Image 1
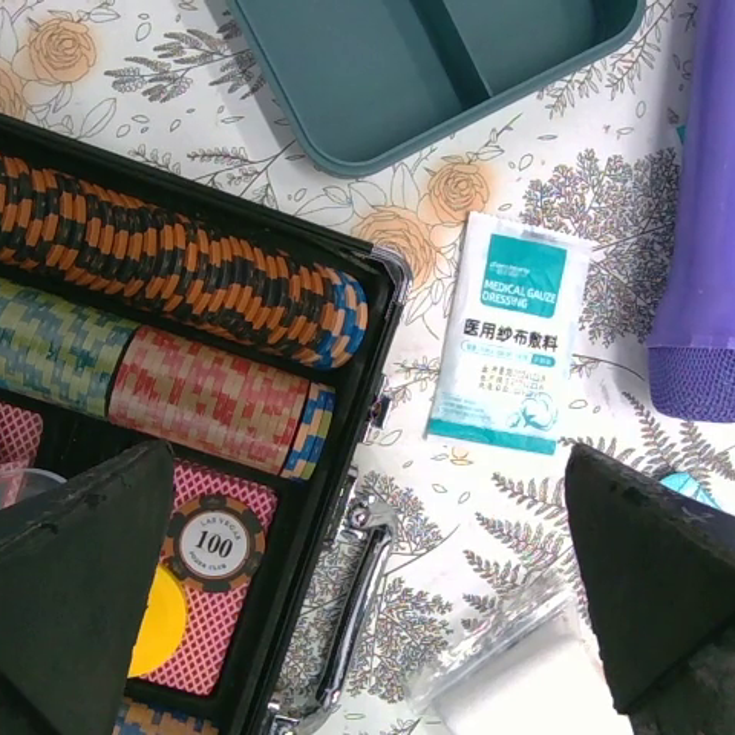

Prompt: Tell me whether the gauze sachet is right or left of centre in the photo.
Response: Right

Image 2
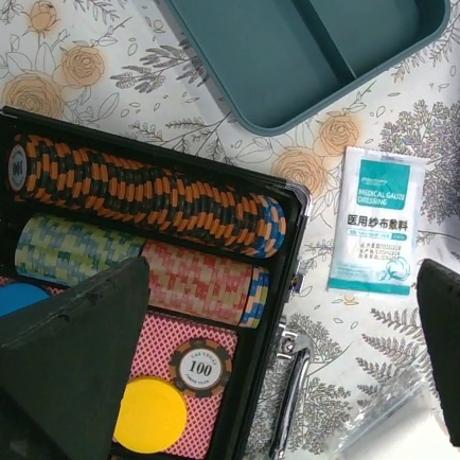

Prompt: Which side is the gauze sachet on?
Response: Right

